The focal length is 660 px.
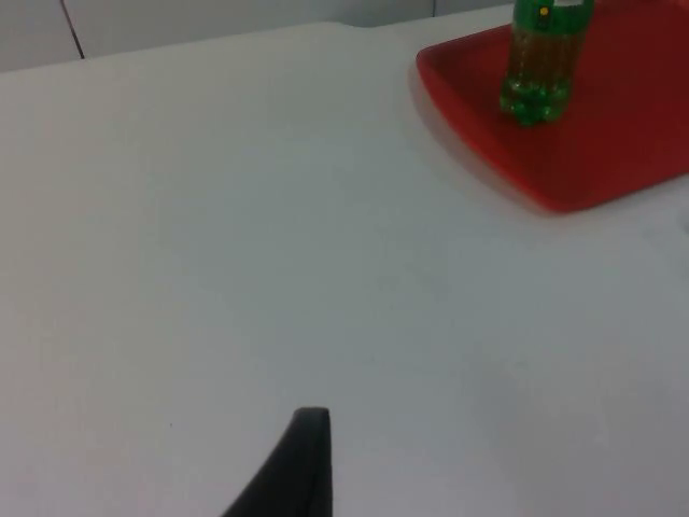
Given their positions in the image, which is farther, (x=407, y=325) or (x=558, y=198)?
(x=558, y=198)

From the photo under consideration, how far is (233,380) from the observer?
1.468 ft

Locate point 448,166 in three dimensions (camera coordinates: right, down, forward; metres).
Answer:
(0.089, -0.093, 0.588)

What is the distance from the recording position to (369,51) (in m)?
0.712

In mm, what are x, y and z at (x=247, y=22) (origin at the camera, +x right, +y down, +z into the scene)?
(-111, -271, 727)

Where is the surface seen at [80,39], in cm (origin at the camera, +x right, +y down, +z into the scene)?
(-27.7, -23.9, 68.9)

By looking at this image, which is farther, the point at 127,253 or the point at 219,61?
the point at 219,61

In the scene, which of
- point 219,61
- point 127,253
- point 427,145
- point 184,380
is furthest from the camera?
point 219,61

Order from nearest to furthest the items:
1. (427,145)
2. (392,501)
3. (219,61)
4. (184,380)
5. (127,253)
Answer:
(392,501) < (184,380) < (127,253) < (427,145) < (219,61)

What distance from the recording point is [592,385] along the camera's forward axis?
1.451ft

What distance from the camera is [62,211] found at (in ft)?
1.826

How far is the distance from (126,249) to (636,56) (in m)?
0.543

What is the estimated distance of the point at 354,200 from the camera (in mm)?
561

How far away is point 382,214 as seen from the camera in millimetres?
550

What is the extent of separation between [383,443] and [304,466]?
335 mm

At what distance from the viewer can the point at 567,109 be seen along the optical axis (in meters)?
0.633

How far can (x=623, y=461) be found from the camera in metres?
0.407

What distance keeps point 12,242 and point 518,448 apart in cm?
41.6

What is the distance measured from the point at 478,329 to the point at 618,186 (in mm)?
195

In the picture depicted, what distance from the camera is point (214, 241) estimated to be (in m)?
0.532

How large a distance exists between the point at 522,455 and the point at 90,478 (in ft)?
0.866

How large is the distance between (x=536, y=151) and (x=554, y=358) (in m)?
0.218

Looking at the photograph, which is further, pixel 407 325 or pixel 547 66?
pixel 547 66
